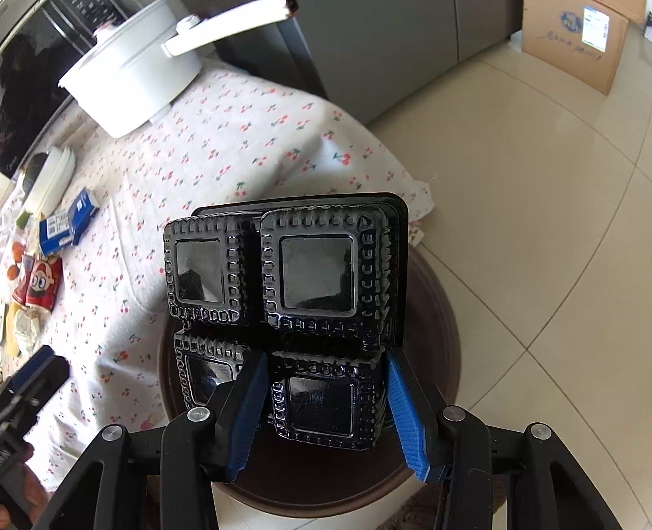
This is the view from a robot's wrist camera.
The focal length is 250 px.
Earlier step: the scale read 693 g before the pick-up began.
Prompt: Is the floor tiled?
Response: Yes, with pale tiles.

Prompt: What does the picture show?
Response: A gripper with blue pads holds a shiny black tray with four compartments over a round brown object, beside a table with a floral cloth and a white pot.

Prompt: how far away is point (236, 298) from the camera in this shot
Use centimeters. Leave out the unit.
Response: 10.4

Prompt: Estimate the distance between the camera and the black plastic tray @ (314, 277). Use centimeters. Leave out the unit.
Response: 9.4

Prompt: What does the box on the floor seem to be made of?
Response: It seems to be made of brown cardboard.

Prompt: Which would the camera see as farther away: point (323, 441) or point (248, 109)?
Response: point (248, 109)

Prompt: dist the black plastic tray @ (314, 277) to point (236, 298)? Use centimeters. Leave out the unit.
Response: 3.1

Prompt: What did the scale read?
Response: 693 g

